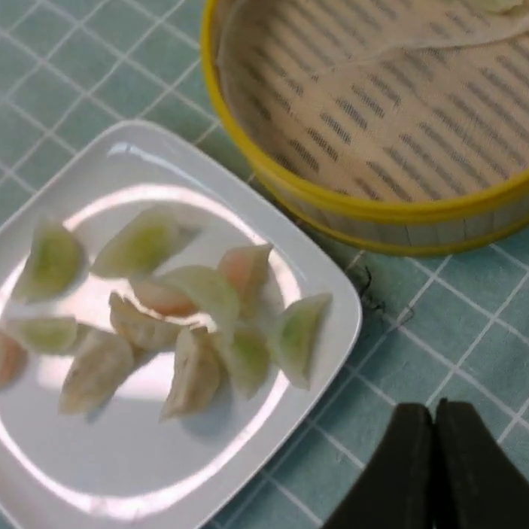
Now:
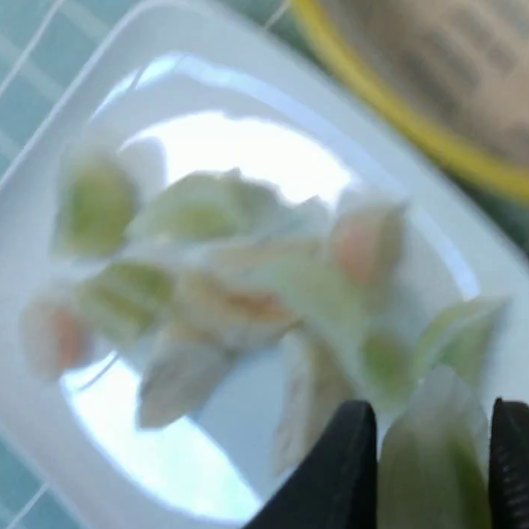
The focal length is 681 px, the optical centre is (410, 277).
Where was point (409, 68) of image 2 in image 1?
[278, 154]
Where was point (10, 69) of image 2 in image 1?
[2, 174]
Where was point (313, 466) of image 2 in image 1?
on the gripper
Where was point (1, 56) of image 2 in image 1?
out of view
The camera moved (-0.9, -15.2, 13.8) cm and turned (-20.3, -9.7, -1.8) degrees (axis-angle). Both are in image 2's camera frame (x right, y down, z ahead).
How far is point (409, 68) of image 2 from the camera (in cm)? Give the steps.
Same point in image 1: (278, 154)
Lens distortion: small
Without the rotation = (278, 154) rotated by (20.3, 9.7, 1.8) degrees = (394, -123)
Disparity in y = -123 - 68 = -191 px
Pixels from centre = -123 - 277 = -400 px
Depth = (focal length * move down - pixels from centre * move ahead) / disparity = (681 * (-15.2) - (-400) * 13.8) / (-191) = (-10351.2 - (-5520)) / (-191) = -4831.2 / (-191) = 25.3 cm
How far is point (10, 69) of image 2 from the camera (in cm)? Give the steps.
Same point in image 1: (2, 174)
Lens distortion: small
Without the rotation = (2, 174) rotated by (20.3, 9.7, 1.8) degrees = (114, -90)
Disparity in y = -90 - 69 = -159 px
Pixels from centre = -90 - 277 = -367 px
Depth = (focal length * move down - pixels from centre * move ahead) / disparity = (681 * (-15.2) - (-367) * 13.8) / (-159) = (-10351.2 - (-5064.6)) / (-159) = -5286.6 / (-159) = 33.2 cm
